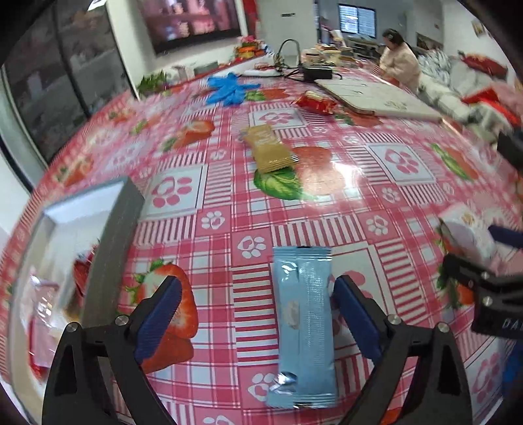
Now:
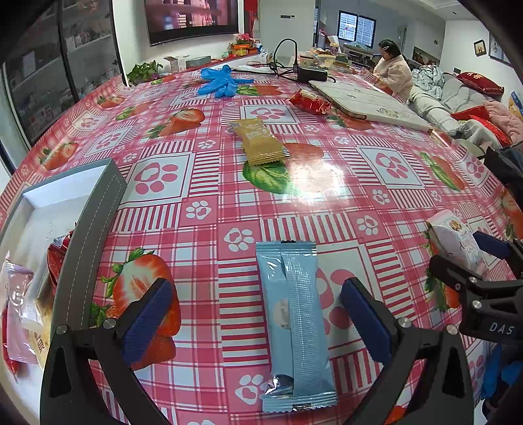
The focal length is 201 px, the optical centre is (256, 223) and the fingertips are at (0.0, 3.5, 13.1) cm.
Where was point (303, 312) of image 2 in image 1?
[313, 314]
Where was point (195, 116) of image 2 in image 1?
[205, 127]
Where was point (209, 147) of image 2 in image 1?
[220, 157]
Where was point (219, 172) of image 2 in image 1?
[231, 182]
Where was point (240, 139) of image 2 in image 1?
[250, 147]
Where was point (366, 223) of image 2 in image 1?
[375, 223]
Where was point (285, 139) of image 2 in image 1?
[293, 144]
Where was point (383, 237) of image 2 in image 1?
[393, 236]
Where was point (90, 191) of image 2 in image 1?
[110, 207]
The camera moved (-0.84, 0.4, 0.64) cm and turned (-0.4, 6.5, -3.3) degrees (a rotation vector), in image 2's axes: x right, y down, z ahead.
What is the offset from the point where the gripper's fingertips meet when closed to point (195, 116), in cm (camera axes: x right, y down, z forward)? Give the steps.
In image 1: (205, 127)
Lens distortion: too large to triangulate
Depth ~ 24.3 cm
Right of the camera ~ -8.5 cm
Down from the camera ~ -14.9 cm
From the fingertips = (right, down, depth) - fingertips = (-8.5, -14.9, 24.3) - (0.0, 3.5, 13.1) = (-8.5, -18.4, 11.2) cm
Would closing now pinch that exact spot? no
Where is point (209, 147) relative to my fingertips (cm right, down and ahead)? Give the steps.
In image 1: (220, 157)
Lens distortion: small
Without the rotation = (220, 157) rotated by (0.4, -6.5, 3.3) degrees = (200, 151)
Shift in x = 200 - 209 = -9 px, too small to triangulate
Depth ~ 19.4 cm
Right of the camera ~ -4.9 cm
Down from the camera ~ -7.9 cm
From the fingertips = (right, down, depth) - fingertips = (-4.9, -7.9, 19.4) - (0.0, 3.5, 13.1) = (-4.9, -11.4, 6.3) cm
Would closing now pinch that exact spot? no
